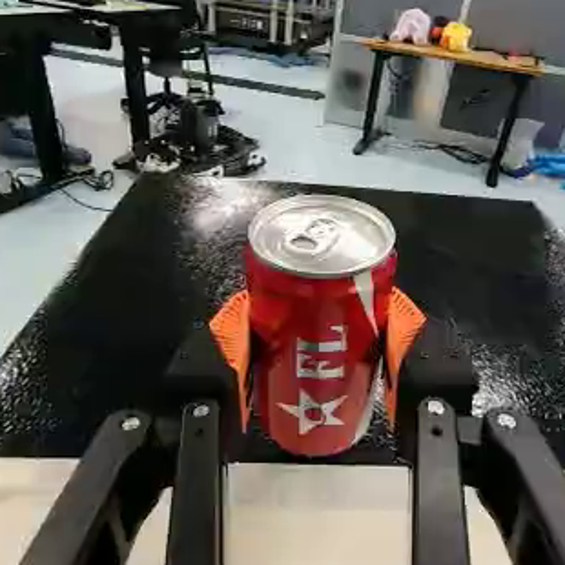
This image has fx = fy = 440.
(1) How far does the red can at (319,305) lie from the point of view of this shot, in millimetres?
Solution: 154 mm
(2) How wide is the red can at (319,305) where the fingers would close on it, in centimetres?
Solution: 5.2 cm
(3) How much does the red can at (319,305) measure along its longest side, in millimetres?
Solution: 117 mm
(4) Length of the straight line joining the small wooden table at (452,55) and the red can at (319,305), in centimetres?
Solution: 256.9 cm
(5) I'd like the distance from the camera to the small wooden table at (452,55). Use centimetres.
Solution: 239.8 cm
